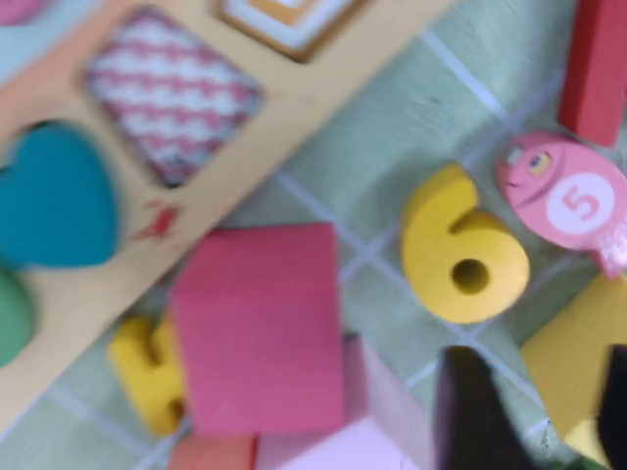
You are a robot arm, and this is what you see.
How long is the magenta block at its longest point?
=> 5.0 cm
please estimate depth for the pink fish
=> 13.2 cm
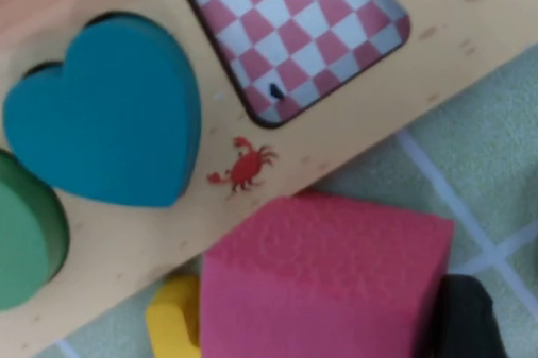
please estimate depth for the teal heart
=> 11.6 cm
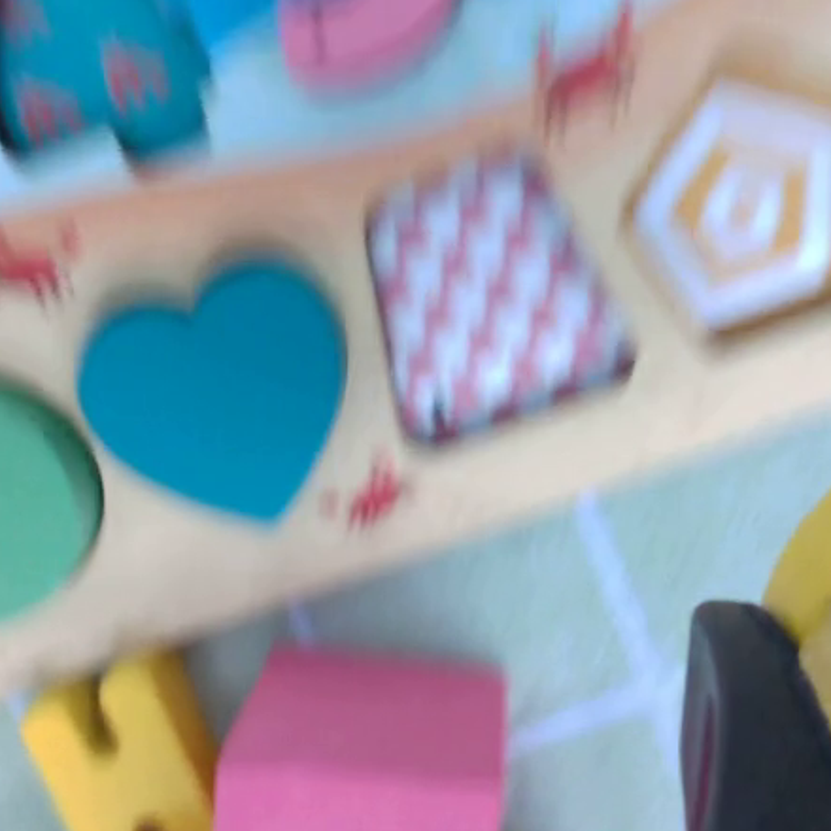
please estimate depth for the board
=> 16.7 cm
